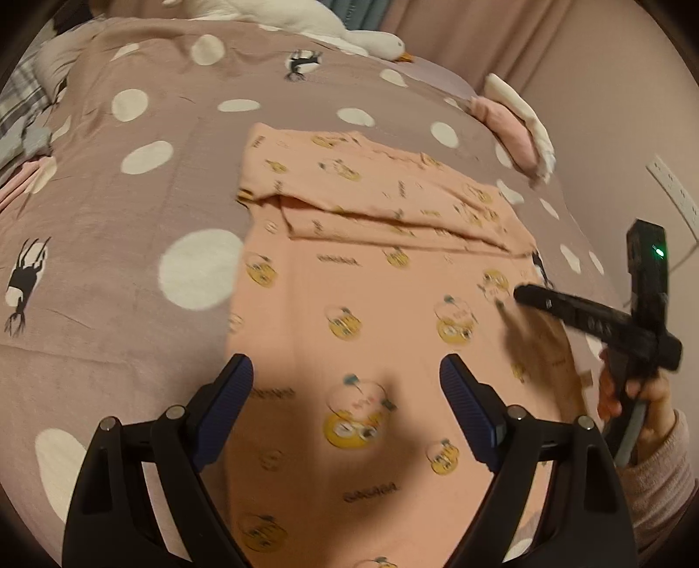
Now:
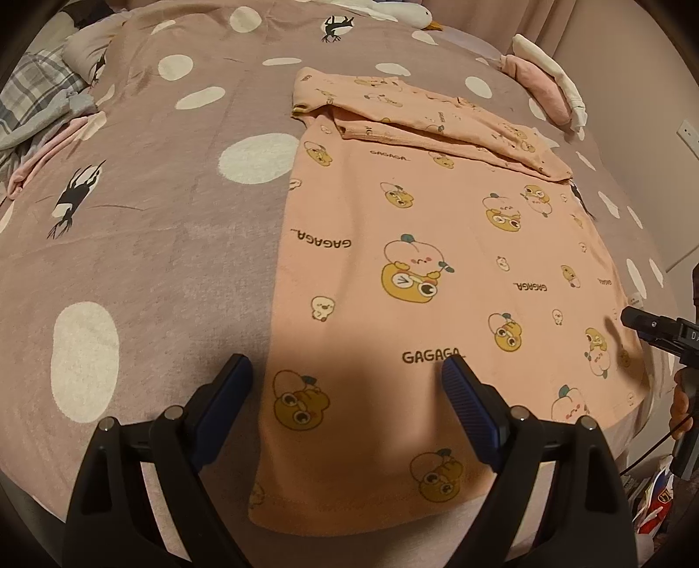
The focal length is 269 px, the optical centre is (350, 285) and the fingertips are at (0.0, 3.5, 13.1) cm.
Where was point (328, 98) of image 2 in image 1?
[277, 182]
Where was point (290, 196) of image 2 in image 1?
[230, 340]
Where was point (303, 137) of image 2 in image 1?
[247, 241]
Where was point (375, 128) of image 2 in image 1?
[324, 223]
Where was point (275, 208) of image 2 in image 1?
[216, 349]
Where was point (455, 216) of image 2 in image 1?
[402, 340]
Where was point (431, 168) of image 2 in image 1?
[383, 272]
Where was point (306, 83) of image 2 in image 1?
[257, 151]
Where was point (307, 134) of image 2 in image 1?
[251, 237]
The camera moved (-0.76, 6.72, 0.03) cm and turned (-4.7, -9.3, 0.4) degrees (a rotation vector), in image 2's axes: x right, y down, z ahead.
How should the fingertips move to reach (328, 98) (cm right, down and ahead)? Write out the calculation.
Same point in image 1: (277, 182)
Lens distortion: too large to triangulate
Depth by eye ≈ 19.5 cm
Right of the camera ≈ -1.9 cm
Down from the camera ≈ -16.5 cm
From the fingertips = (right, down, depth) - fingertips = (-1.9, -16.5, 19.5) - (0.0, 3.5, 13.1) = (-1.9, -20.0, 6.4) cm
Is that point where the fingertips would close? no
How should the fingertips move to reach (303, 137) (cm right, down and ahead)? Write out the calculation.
Same point in image 1: (247, 241)
Lens distortion: too large to triangulate
Depth by eye ≈ 17.1 cm
Right of the camera ≈ -3.4 cm
Down from the camera ≈ -10.7 cm
From the fingertips = (right, down, depth) - fingertips = (-3.4, -10.7, 17.1) - (0.0, 3.5, 13.1) = (-3.4, -14.2, 4.0) cm
Is that point where the fingertips would close? no
